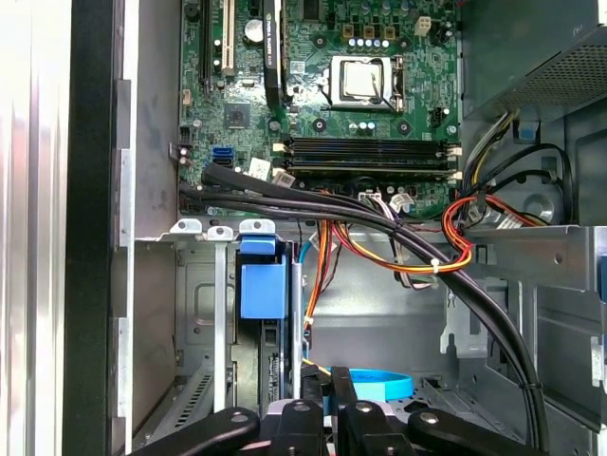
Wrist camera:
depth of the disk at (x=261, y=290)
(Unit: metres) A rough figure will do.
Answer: Approximately 0.18m.
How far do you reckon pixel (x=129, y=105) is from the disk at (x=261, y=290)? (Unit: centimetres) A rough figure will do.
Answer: Straight line: 10cm.
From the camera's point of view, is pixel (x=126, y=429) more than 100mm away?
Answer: Yes.
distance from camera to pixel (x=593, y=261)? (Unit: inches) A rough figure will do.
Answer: Approximately 7in.
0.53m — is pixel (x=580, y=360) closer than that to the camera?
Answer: Yes.
